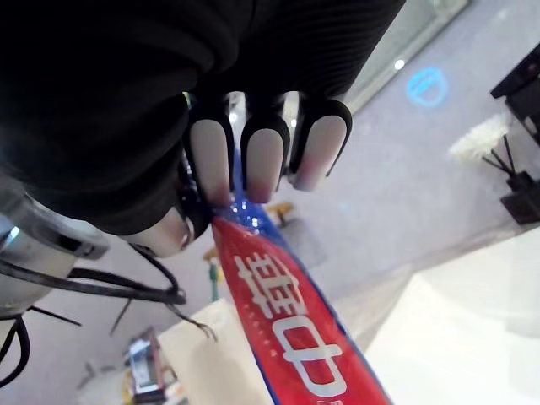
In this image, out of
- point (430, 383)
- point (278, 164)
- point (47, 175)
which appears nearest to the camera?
point (47, 175)

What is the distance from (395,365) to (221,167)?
11.82 inches

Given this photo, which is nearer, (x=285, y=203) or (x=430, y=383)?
(x=430, y=383)

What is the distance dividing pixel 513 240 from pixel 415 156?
8.49 inches

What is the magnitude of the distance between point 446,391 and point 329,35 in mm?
341

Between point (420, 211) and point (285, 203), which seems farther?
point (285, 203)

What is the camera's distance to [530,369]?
24.8 centimetres

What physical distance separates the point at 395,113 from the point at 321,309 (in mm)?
509

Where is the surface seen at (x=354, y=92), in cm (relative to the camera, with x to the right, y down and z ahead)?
(18.9, -24.8, 53.7)

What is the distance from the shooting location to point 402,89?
0.480 m

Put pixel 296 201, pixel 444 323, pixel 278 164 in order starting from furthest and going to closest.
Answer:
pixel 296 201 → pixel 444 323 → pixel 278 164

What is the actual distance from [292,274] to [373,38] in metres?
0.085

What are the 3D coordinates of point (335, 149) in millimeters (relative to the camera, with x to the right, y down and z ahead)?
(26, -23, 95)

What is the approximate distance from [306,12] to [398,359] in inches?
13.16

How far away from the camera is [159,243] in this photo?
93 millimetres

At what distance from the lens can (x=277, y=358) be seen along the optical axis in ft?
0.335

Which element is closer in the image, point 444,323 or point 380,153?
point 444,323

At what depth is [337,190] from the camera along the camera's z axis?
24.00 inches

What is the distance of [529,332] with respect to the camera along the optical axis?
0.967 feet

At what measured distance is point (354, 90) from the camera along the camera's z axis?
1.759ft

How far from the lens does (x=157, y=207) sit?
7.7cm

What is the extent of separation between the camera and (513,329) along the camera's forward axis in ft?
1.013

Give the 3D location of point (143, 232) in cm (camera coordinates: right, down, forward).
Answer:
(-4.0, 0.7, 8.2)
